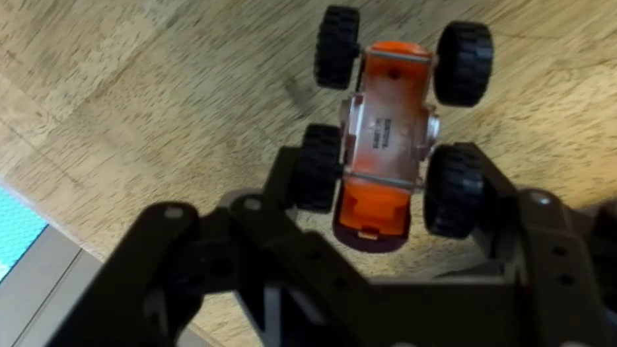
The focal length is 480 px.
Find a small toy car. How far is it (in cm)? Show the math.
Location: (385, 134)
Opposite edges: (379, 251), (405, 42)
Size in pixels = √((405 - 379)² + (251 - 42)²) = 211 px
Actual size ≈ 6.6 cm
Depth = focal length × actual size / size in pixels = 480 × 6.6 / 211 = 15.0 cm
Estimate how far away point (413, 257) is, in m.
0.268
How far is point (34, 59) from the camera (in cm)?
24.6
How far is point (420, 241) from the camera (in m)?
0.261
